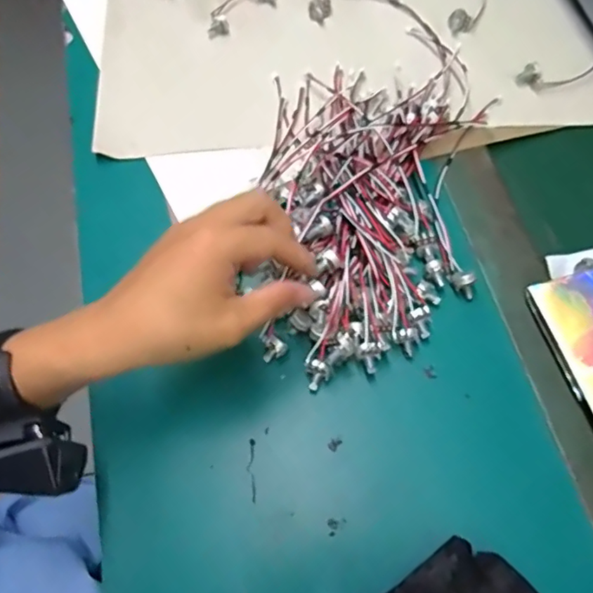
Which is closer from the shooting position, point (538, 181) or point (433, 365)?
point (433, 365)

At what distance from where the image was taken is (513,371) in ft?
1.243

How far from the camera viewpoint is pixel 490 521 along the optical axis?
328 millimetres

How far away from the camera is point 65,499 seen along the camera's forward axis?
479 mm

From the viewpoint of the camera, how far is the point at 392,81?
0.479m

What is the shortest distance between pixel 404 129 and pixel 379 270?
0.136 m

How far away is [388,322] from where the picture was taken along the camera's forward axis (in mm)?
376

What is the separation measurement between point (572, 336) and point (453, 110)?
0.213m

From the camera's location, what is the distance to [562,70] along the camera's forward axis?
1.634 feet

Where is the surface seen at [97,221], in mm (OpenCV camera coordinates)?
(-178, -67, 472)

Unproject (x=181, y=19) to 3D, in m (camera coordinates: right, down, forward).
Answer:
(-0.116, -0.280, 0.541)

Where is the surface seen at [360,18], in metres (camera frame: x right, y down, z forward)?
(0.063, -0.273, 0.529)

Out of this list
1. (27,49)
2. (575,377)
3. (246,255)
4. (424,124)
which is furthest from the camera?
(27,49)

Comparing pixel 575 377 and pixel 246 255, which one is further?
pixel 575 377

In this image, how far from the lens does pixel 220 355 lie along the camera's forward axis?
0.387 m

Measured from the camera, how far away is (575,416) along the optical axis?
0.361m

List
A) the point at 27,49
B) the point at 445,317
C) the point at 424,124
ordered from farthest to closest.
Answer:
1. the point at 27,49
2. the point at 424,124
3. the point at 445,317

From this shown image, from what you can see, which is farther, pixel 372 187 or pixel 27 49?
pixel 27 49

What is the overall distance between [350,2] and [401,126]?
18.4 centimetres

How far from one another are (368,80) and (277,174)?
135 mm

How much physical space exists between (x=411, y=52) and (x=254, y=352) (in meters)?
0.319

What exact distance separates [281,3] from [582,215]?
1.163ft

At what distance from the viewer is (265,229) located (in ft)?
1.002
